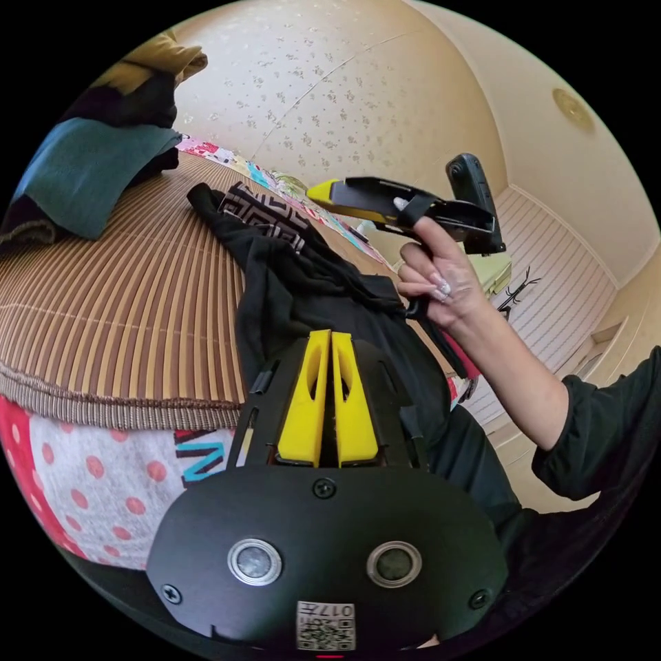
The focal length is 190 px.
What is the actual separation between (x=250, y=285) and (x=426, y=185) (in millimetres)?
2970

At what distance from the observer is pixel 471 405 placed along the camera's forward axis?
8.393 feet

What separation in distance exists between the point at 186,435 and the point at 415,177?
2.932 metres

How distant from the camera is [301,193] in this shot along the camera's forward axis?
1274 mm

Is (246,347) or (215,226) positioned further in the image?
(215,226)

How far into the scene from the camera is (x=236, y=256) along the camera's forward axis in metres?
0.234

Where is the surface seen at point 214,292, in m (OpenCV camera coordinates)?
(-0.129, -0.047, 0.181)

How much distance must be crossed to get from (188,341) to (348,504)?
0.511 ft

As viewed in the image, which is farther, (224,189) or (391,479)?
(224,189)

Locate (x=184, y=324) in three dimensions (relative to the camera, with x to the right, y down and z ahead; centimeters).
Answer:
(-12.7, -1.0, 13.4)

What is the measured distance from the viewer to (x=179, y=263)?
16.3 centimetres

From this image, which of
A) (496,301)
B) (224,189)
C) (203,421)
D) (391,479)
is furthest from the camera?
(496,301)

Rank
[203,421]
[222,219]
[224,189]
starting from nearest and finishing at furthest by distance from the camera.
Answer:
[203,421] < [222,219] < [224,189]

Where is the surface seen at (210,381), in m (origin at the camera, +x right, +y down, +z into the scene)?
(-0.094, 0.034, 0.127)

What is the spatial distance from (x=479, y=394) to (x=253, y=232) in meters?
3.552

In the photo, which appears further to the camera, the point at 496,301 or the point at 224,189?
the point at 496,301

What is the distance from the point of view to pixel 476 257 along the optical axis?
2310 millimetres

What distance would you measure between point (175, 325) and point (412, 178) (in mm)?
2849

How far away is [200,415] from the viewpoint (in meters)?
0.103

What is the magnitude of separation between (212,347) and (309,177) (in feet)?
6.873

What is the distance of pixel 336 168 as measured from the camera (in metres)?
1.527

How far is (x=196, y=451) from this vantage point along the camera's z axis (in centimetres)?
9.1

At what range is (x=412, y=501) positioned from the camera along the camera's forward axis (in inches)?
1.60
